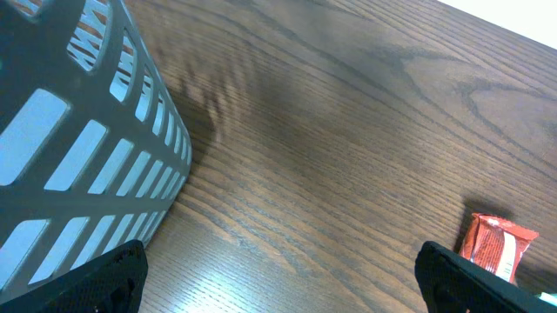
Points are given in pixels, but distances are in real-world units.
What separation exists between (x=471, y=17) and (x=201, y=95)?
0.327 m

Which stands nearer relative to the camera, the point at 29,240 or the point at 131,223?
the point at 29,240

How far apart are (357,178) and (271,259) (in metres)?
0.114

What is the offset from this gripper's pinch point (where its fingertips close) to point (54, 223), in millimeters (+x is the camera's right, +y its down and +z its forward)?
(-85, -9, 11)

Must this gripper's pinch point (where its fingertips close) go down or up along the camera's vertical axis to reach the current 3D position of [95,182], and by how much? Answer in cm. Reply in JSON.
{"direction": "up", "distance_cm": 2.3}

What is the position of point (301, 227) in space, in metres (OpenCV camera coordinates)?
(0.021, 0.067, 0.271)

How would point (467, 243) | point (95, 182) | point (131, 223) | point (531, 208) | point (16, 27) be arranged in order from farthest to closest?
1. point (531, 208)
2. point (467, 243)
3. point (131, 223)
4. point (95, 182)
5. point (16, 27)

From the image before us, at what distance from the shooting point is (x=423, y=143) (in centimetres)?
29.5

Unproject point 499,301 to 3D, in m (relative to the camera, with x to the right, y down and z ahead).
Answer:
(0.048, 0.031, 0.061)

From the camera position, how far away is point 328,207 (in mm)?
276

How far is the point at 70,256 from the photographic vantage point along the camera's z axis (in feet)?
0.413

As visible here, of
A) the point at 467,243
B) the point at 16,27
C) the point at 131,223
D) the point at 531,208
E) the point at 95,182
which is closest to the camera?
the point at 16,27

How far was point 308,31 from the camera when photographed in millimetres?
315

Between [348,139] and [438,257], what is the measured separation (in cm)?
21.5

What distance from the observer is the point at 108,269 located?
0.258ft

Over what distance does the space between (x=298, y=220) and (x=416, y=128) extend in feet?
0.519

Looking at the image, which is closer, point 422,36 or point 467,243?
point 467,243

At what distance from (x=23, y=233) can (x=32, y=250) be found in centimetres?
1.1

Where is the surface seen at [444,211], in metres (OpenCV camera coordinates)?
(0.165, 0.055, 0.282)

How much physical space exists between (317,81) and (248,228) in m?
0.168

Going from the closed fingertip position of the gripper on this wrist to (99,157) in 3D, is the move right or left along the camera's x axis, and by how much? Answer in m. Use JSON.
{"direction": "left", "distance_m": 0.075}

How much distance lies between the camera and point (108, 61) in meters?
0.104

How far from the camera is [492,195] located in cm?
28.7

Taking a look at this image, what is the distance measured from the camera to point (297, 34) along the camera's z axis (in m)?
0.314

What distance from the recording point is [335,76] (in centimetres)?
30.5

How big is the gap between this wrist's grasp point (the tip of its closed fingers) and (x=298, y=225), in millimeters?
180

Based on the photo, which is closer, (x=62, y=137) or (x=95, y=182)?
(x=62, y=137)
